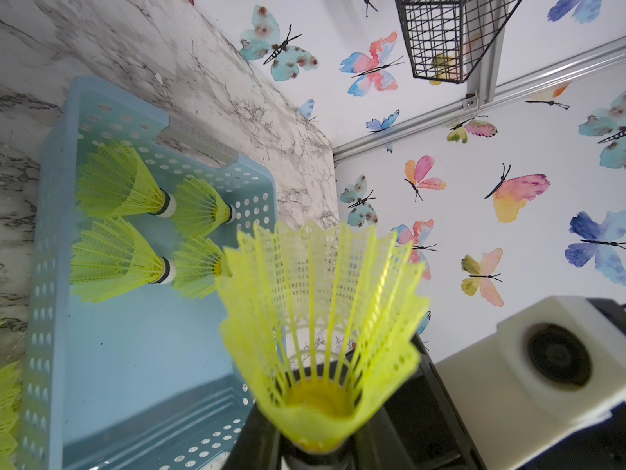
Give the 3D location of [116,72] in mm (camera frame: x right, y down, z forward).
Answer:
(-206, -160, 277)

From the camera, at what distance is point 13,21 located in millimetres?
213

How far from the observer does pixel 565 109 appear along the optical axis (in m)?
0.593

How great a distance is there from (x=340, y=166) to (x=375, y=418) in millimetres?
815

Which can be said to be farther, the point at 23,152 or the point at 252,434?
the point at 23,152

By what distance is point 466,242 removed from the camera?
2.119ft

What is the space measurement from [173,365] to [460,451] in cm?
27.3

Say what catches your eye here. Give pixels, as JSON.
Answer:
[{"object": "held shuttlecock", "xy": [318, 309]}]

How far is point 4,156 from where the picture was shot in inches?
7.70

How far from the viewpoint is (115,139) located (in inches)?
8.80

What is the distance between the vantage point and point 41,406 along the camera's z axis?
0.146 meters

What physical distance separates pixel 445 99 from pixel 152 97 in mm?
654

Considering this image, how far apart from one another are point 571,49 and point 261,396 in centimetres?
84.0

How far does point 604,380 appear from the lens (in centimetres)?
7.5

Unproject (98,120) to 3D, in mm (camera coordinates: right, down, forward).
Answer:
(-164, -82, 202)

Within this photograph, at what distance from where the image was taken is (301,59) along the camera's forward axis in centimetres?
50.0

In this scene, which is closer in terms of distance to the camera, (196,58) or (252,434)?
(252,434)

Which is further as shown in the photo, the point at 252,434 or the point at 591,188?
the point at 591,188
